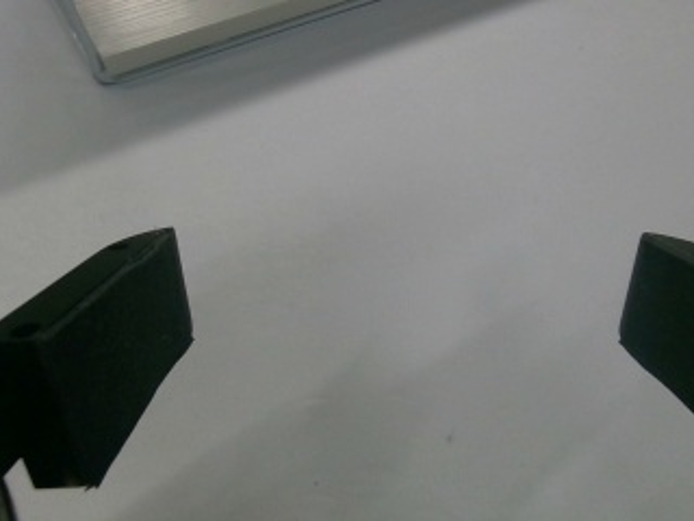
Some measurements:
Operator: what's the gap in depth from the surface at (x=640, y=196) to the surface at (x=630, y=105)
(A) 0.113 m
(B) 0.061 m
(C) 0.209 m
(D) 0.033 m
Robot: D
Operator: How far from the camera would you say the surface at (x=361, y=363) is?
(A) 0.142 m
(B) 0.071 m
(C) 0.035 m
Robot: A
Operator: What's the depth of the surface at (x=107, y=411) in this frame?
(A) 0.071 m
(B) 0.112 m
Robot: A
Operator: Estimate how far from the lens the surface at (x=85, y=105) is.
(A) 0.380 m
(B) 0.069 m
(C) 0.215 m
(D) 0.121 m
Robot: C
